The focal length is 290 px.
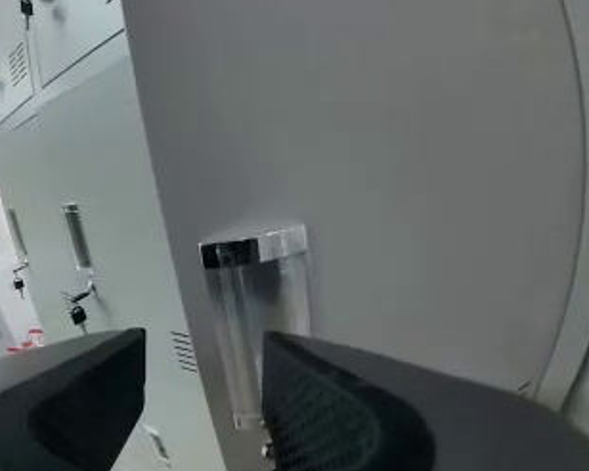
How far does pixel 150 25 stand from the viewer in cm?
20.2

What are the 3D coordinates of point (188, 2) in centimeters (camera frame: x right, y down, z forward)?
(-7.7, -19.6, 18.5)

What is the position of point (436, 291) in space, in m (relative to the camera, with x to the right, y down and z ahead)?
(0.101, 0.041, 0.210)

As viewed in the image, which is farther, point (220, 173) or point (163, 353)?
point (163, 353)

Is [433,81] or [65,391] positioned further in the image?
[433,81]

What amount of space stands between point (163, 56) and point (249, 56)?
9.0cm

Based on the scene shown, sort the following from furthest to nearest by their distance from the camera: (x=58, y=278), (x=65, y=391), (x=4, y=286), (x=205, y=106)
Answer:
1. (x=4, y=286)
2. (x=58, y=278)
3. (x=205, y=106)
4. (x=65, y=391)

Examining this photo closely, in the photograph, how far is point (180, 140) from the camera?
0.235 meters

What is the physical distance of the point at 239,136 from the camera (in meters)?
0.218

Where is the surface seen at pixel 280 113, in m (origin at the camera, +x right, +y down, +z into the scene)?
(-0.007, -0.088, 0.203)

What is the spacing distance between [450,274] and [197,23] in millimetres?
272

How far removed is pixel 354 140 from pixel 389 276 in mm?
100

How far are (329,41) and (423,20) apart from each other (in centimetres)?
6.2

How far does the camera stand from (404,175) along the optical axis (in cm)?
19.5

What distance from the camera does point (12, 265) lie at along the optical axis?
1.200 meters

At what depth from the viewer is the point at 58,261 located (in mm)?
387

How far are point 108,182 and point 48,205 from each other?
18.3 centimetres

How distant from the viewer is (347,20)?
167mm

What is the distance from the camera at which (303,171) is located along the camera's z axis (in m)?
0.214

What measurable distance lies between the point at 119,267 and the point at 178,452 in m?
0.380

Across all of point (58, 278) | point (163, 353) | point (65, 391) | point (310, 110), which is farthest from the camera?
point (58, 278)

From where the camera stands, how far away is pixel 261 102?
0.203 m

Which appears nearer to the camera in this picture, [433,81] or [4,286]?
[433,81]
